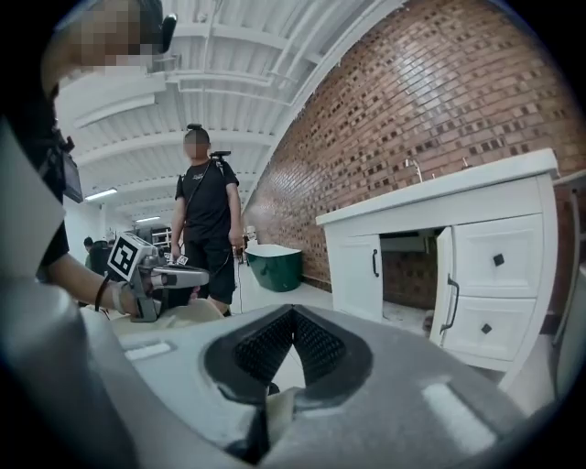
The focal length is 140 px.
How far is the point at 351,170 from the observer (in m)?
1.12

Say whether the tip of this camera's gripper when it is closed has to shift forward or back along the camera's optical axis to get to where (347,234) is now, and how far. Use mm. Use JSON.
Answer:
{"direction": "forward", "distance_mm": 584}

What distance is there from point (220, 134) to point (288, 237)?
2.34 metres

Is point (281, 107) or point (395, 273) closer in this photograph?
point (395, 273)

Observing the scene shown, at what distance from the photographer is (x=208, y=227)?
85.1 cm

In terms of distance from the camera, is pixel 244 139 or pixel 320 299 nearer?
pixel 320 299

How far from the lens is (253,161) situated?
3.40 meters

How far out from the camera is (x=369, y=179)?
3.221 feet

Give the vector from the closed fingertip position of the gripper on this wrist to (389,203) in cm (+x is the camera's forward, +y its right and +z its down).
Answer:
(33.5, 35.5, -16.7)

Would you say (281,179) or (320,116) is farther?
(281,179)

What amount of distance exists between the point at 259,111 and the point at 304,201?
1823 mm

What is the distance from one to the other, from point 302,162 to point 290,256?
51.21 inches

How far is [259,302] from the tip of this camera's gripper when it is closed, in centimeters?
169.5

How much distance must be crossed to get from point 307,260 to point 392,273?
46.86 inches

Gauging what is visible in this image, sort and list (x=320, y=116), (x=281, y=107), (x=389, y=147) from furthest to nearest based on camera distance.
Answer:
1. (x=281, y=107)
2. (x=320, y=116)
3. (x=389, y=147)

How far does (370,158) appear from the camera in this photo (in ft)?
3.07

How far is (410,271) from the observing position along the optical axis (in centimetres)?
76.7

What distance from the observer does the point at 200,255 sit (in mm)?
870

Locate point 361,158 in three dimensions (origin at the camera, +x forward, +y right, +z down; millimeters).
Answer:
(1009, 559, -636)

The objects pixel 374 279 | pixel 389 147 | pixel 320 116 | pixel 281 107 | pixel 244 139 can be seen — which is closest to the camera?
pixel 374 279

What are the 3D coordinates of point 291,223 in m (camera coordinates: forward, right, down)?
(2.219, -0.043, -0.191)

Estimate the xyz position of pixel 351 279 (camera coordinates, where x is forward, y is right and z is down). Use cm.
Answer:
(69.3, 30.4, 24.1)

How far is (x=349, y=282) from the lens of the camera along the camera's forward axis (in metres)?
0.71

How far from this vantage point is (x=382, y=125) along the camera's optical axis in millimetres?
778

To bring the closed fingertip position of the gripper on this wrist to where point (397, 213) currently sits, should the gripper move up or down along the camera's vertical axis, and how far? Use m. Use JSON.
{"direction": "up", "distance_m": 0.133}

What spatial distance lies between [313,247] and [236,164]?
10.401 feet

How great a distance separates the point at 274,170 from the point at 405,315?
2.90 m
